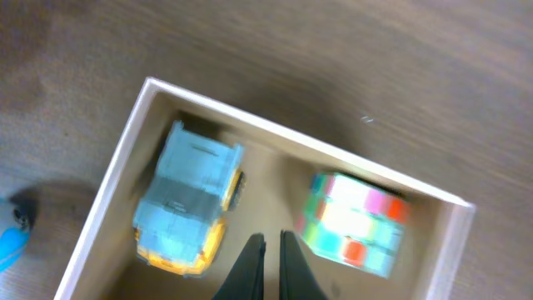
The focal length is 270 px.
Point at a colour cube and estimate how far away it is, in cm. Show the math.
Location: (351, 224)
Edges: (337, 261), (367, 183)
Apparent size = √((367 − 337)² + (261 − 183)²) = 84 px
Actual size ≈ 5.7 cm
Distance = focal length × actual size ÷ apparent size = 270 × 5.7 ÷ 84 = 18.3 cm
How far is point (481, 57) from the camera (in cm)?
27.0
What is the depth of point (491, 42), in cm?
27.3
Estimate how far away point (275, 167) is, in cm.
24.1
